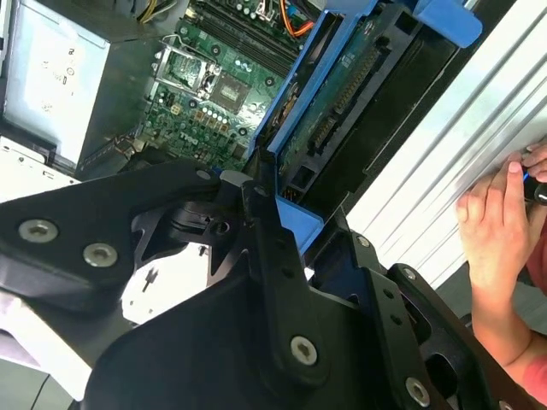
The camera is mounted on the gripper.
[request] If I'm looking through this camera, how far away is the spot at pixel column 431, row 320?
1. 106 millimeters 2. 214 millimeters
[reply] 1
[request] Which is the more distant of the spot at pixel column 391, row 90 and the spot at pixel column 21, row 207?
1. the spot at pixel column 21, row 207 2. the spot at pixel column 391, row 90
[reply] 2
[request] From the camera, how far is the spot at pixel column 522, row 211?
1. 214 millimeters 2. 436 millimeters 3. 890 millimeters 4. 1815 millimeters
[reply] 2
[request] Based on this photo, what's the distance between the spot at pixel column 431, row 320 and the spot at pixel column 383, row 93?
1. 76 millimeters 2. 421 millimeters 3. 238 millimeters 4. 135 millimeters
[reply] 1
